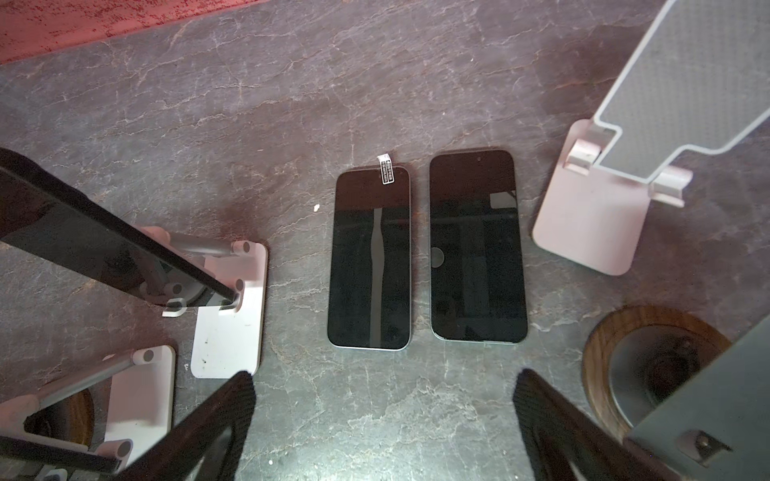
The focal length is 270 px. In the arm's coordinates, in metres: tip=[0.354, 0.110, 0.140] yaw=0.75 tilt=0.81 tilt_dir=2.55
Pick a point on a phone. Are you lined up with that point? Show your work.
Phone: pixel (477, 267)
Where the gripper would land if lowered straight down: (415, 353)
Error right in the image: about 0.052 m
Error up in the image: about 0.060 m
Image right, in the arm's axes = (cos(yaw), sin(yaw)) = (cos(0.75), sin(0.75)) = (0.732, 0.682)
Image up, in the arm's axes = (-sin(yaw), cos(yaw)) = (-0.682, 0.732)
Move = error right * image right + error up * image up = 0.052 * (0.732, 0.682) + 0.060 * (-0.682, 0.732) = (-0.003, 0.079) m
Goal = tip + move = (0.354, 0.110) + (-0.003, 0.079) = (0.351, 0.189) m
Length of the move = sqrt((-0.003)^2 + 0.079^2) = 0.079 m
Lined up (within 0.02 m)? 0.079 >= 0.02, so no
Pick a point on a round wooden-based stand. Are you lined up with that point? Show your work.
Round wooden-based stand: pixel (651, 344)
Where the gripper would land if lowered straight down: (415, 353)
Error right in the image: about 0.154 m
Error up in the image: about 0.007 m
Image right, in the arm's axes = (cos(yaw), sin(yaw)) = (cos(0.75), sin(0.75)) = (0.732, 0.682)
Image up, in the arm's axes = (-sin(yaw), cos(yaw)) = (-0.682, 0.732)
Move = error right * image right + error up * image up = 0.154 * (0.732, 0.682) + 0.007 * (-0.682, 0.732) = (0.108, 0.110) m
Goal = tip + move = (0.354, 0.110) + (0.108, 0.110) = (0.462, 0.220) m
Length of the move = sqrt(0.108^2 + 0.110^2) = 0.154 m
Lined up (within 0.02 m)? 0.154 >= 0.02, so no
